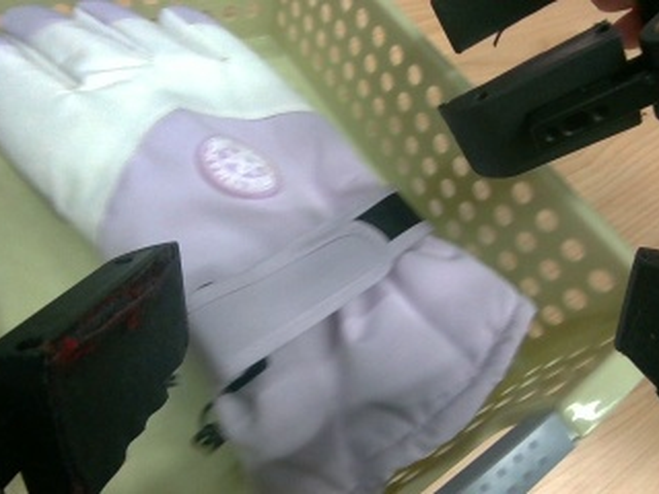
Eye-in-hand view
### Is the pale green perforated basket at x=544, y=235 more in the foreground than the point at x=151, y=390?
no

### Taking depth into account, what's the distance between the pale green perforated basket at x=544, y=235 and the point at x=151, y=390? Tell me briefly.
Somewhere around 156 millimetres.

### How far back from the lens is the point at x=167, y=303? Tell me briefly.
80 millimetres or so.

### Tell me which of the point at x=369, y=466 and the point at x=361, y=64 sits nearer to the lens. Tell me briefly.
That would be the point at x=369, y=466.

### Where along the depth axis is the point at x=353, y=289, counting from the camera? Tell me briefly.
The camera is 142 millimetres from the point at x=353, y=289.

### how far away is the point at x=592, y=120 from the camera in this shot
Tell me briefly.
95 millimetres.

### Less than 140 millimetres from the camera: is that where the point at x=377, y=169 is?
no

### Any idea how far the point at x=377, y=169 is from the point at x=592, y=120? Tell me briefly.
Approximately 165 millimetres.

